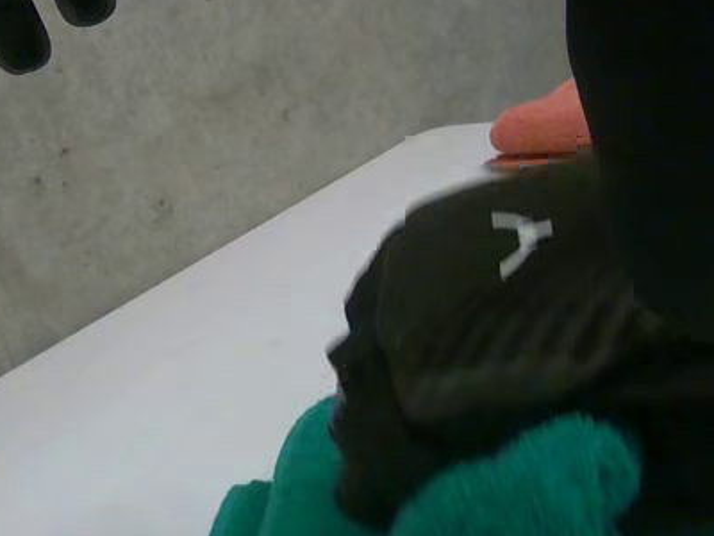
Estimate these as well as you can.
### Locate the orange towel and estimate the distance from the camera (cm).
column 545, row 122, 66.8 cm

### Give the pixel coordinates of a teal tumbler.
not in view

